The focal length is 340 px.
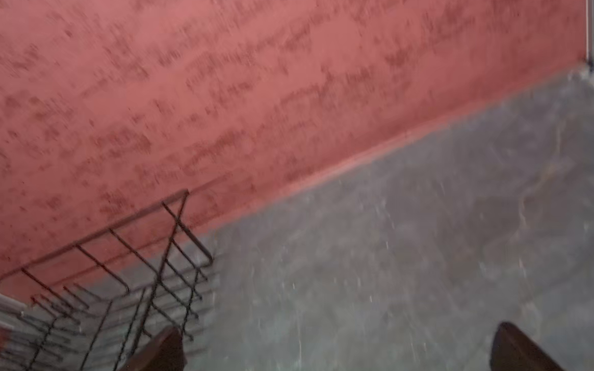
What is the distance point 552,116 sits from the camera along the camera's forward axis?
15.02 inches

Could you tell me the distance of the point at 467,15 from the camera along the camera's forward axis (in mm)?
392

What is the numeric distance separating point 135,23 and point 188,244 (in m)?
0.36

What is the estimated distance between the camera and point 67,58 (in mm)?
442

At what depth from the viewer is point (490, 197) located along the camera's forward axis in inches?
14.67

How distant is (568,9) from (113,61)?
1.895ft

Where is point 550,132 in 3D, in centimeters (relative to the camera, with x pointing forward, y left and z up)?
(37.3, -30.1, 5.9)

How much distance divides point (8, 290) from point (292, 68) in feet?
2.59

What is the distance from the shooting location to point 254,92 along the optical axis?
47.1cm

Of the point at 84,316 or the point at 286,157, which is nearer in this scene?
the point at 286,157

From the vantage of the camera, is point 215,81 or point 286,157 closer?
point 215,81

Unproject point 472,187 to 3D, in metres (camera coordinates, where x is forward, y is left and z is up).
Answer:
(0.393, -0.212, -0.002)

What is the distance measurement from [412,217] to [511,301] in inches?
5.41

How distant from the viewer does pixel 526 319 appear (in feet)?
0.96

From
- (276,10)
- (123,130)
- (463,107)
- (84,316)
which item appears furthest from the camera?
(84,316)

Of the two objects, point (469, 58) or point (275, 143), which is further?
point (275, 143)

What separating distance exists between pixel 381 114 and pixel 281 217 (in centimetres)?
21.5

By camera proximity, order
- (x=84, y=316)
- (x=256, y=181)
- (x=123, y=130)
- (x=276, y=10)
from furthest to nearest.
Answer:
(x=84, y=316) > (x=256, y=181) > (x=123, y=130) > (x=276, y=10)

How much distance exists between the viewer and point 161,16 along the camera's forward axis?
1.323ft

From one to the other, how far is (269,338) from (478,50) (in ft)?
1.42

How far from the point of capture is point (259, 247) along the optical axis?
0.54 metres

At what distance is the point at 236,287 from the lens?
0.52 meters

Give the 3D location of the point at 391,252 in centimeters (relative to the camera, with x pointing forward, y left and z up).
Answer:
(40.8, -11.4, -7.3)
